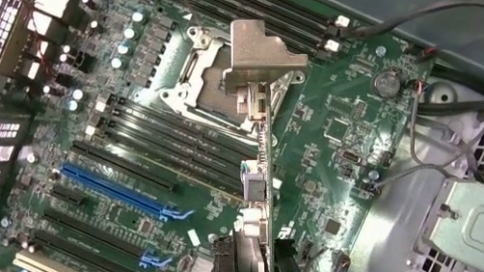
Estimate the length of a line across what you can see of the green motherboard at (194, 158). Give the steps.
Physical span ≈ 28.2 cm
Endpoints: (41, 96), (360, 225)
Apparent span = sqrt((360 - 41)^2 + (225 - 96)^2) = 344 px
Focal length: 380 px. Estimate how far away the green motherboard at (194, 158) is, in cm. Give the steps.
Distance from the camera = focal length * physical span / apparent span = 380 * 28.2 / 344 = 31.2 cm
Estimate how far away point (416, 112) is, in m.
0.313
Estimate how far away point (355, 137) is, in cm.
30.5
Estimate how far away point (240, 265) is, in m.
0.138
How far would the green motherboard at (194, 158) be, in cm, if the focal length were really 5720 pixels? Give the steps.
Distance from the camera = focal length * physical span / apparent span = 5720 * 28.2 / 344 = 468.9 cm
